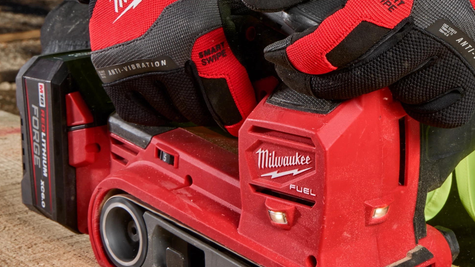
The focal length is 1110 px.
Between the red belt sander and the battery pack, the one lying at greater depth is the battery pack.
The camera depth at the red and black work glove seen at <404, 0> is 26.6 inches.
The surface at <409, 180> sits 30.2 inches from the camera.
The picture puts the surface at <424, 161> at a depth of 30.4 inches.
